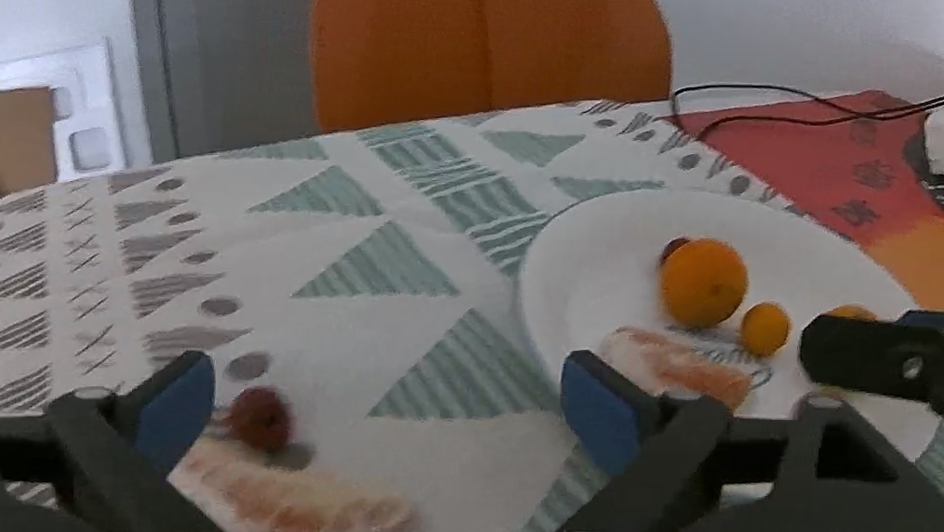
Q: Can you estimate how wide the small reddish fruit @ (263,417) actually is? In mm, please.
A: 25 millimetres
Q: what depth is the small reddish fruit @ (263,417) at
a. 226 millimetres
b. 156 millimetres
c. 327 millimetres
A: a
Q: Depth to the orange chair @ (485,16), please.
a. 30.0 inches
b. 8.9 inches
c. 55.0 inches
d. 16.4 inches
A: a
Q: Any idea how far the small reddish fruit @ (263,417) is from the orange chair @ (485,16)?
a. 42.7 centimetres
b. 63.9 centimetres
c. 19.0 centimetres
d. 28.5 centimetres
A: b
